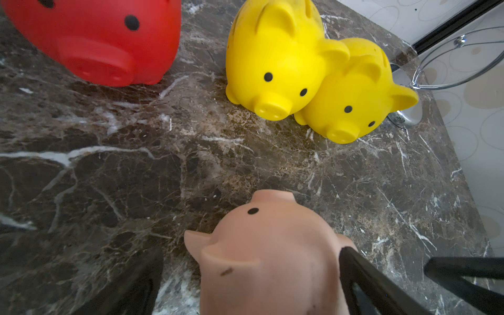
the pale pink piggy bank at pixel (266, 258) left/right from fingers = 8mm right.
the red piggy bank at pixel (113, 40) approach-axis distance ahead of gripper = 61mm.
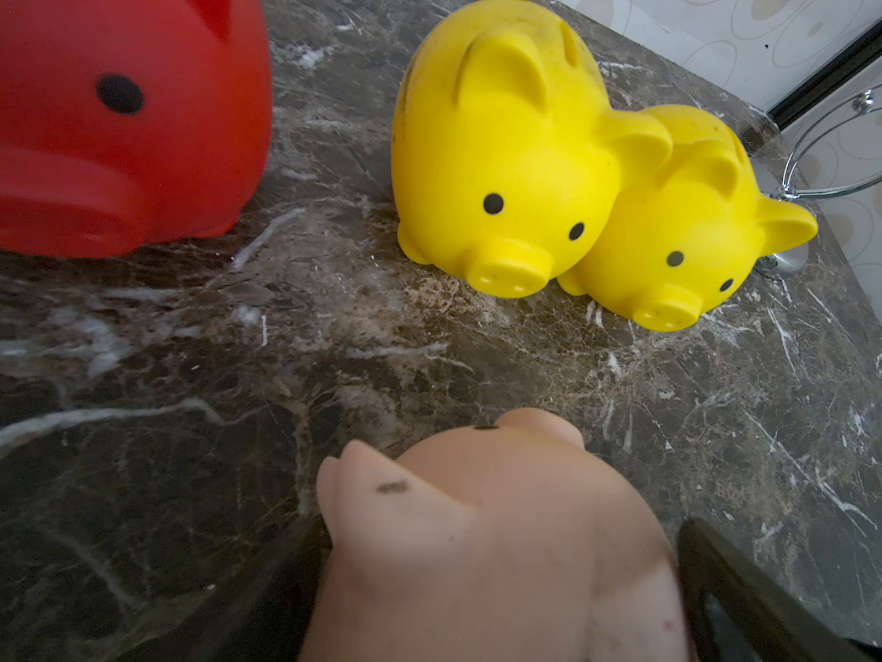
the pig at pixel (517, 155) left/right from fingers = 7mm right.
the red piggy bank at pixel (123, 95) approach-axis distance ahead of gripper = 33mm.
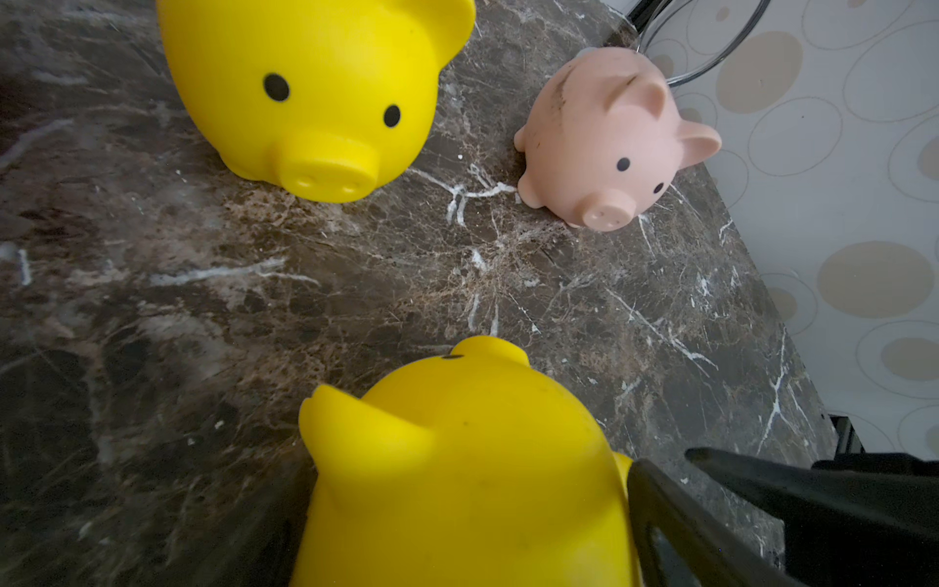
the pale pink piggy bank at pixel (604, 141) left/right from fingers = 84mm right.
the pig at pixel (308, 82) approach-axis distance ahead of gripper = 56mm.
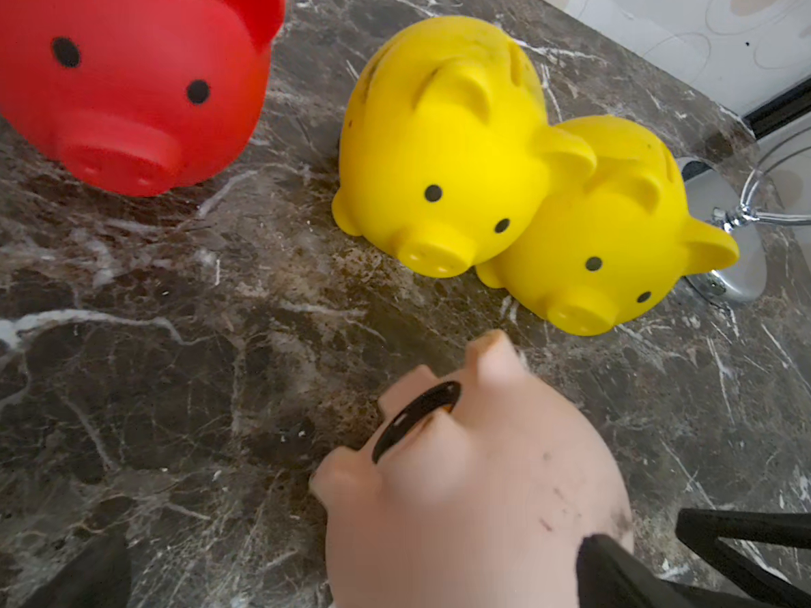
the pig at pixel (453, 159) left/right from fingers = 42mm right.
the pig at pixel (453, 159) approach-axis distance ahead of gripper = 128mm.
